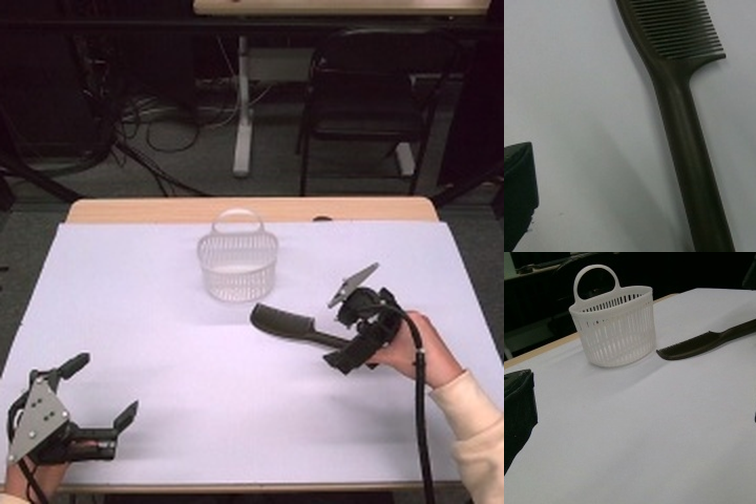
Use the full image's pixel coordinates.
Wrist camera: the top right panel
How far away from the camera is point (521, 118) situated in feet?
0.52

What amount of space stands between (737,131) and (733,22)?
6.7 centimetres

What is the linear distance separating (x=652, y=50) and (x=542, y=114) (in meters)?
0.07

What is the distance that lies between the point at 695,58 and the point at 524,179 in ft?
0.38

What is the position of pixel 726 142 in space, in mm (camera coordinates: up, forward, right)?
(-10, 157, 55)

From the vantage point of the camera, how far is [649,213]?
150 mm

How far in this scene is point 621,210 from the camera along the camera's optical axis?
0.15 m

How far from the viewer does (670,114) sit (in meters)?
0.15

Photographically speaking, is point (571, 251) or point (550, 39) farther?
point (550, 39)

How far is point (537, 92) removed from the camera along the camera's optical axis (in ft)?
0.53

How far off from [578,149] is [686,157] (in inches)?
2.27

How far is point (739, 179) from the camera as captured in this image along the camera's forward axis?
15.3 cm

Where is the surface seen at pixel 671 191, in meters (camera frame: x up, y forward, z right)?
(-0.035, 0.152, 0.023)

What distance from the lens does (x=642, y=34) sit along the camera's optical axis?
0.16 m

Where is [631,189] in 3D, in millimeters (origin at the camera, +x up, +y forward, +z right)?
(-34, 152, 1)

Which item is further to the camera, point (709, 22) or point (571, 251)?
point (709, 22)

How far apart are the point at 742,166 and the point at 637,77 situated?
0.08 metres

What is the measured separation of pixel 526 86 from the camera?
162mm

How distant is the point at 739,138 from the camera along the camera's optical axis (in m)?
0.16

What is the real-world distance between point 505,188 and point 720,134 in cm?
11.9
